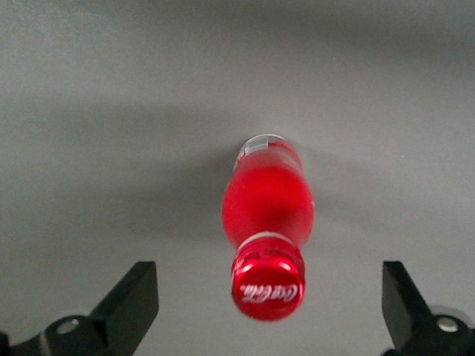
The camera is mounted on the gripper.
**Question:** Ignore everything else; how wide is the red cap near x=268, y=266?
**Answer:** 2.5 centimetres, roughly.

